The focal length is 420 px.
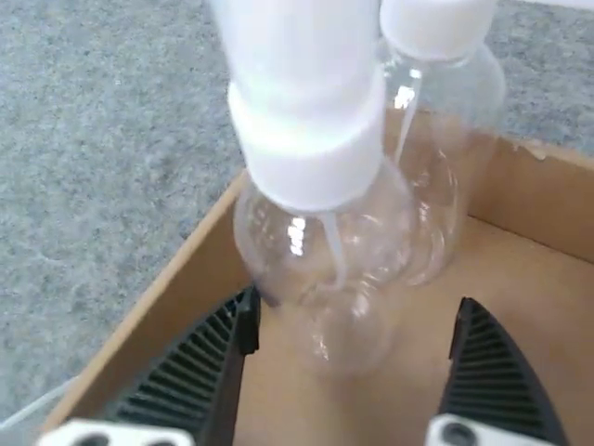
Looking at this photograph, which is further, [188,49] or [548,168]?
[188,49]

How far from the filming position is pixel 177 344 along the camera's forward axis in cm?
10.2

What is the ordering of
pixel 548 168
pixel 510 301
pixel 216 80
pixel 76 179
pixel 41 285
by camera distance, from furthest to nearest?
pixel 216 80, pixel 76 179, pixel 41 285, pixel 510 301, pixel 548 168

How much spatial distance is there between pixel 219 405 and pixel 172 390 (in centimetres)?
1.1

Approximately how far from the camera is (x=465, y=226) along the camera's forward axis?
0.183 m

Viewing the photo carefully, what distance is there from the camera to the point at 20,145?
243 millimetres

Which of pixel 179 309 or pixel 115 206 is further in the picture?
pixel 115 206

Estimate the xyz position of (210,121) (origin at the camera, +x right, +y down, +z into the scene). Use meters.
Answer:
(-0.054, -0.058, 0.236)

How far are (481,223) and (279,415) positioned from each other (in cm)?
11.4

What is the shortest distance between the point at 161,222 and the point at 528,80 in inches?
8.18

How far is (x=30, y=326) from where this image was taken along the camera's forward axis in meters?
0.184

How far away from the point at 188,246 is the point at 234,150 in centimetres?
9.3

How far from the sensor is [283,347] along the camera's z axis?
0.167 m

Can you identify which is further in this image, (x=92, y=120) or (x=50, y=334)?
(x=92, y=120)

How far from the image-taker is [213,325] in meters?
0.109

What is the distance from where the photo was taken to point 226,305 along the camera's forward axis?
0.116 metres

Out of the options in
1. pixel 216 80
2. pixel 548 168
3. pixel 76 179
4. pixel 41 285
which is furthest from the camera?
pixel 216 80

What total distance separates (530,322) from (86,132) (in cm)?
24.5

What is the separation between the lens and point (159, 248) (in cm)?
19.7

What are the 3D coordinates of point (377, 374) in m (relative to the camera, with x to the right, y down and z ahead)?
(0.027, 0.057, 0.159)

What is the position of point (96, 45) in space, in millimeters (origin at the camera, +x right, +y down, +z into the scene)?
(-142, -120, 283)

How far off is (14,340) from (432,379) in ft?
0.574

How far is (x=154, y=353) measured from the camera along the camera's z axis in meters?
0.144
